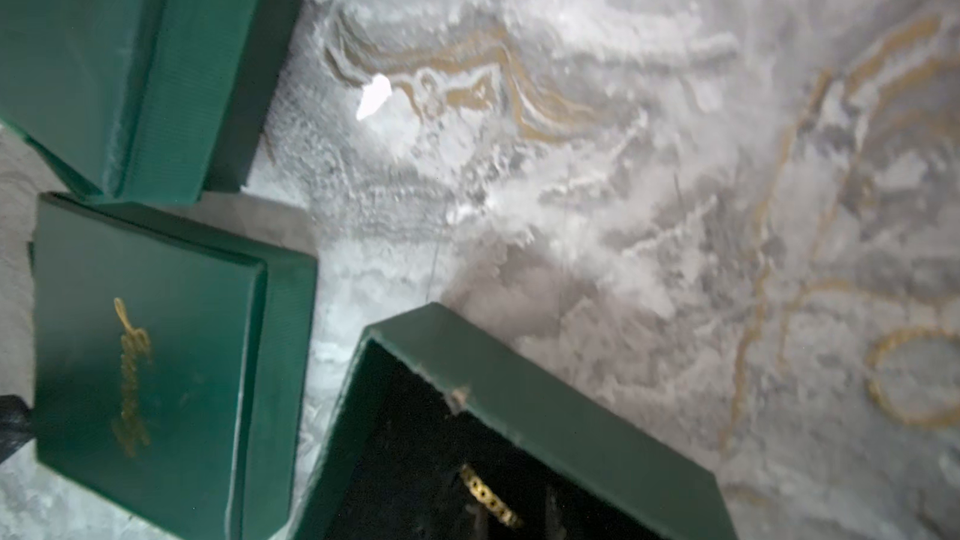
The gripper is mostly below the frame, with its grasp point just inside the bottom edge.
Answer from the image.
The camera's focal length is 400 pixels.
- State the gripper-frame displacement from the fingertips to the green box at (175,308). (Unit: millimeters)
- 94 millimetres to the left, 35 millimetres up, 31 millimetres forward.
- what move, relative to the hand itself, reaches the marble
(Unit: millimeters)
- 41 millimetres to the right, 72 millimetres up, 31 millimetres forward.
